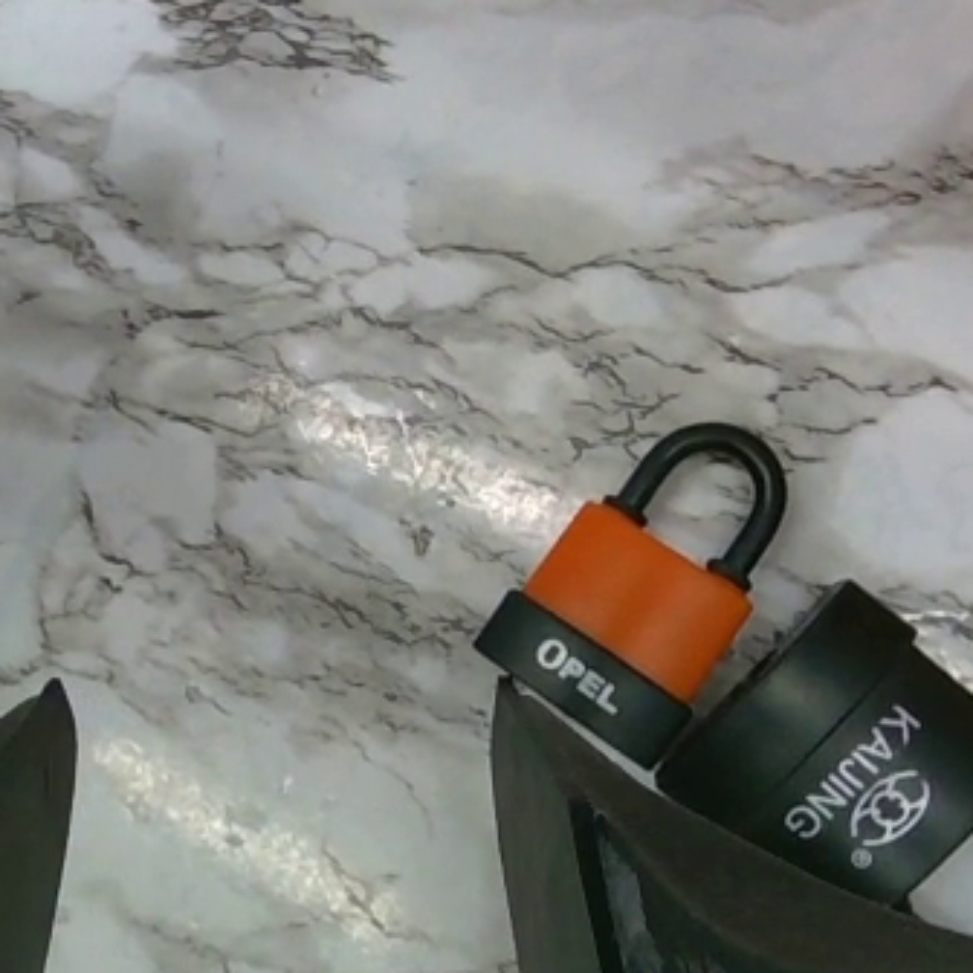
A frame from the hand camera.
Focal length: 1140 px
Operator: Would it be false to say the black base marked OPEL @ <583, 679> is to the left of the black round padlock marked KAUING @ <855, 754> from the camera's view?
Robot: No.
Operator: If you numbered the black round padlock marked KAUING @ <855, 754> and the black base marked OPEL @ <583, 679> from left to right, which would get number 1: the black base marked OPEL @ <583, 679> or the black round padlock marked KAUING @ <855, 754>?
Robot: The black base marked OPEL.
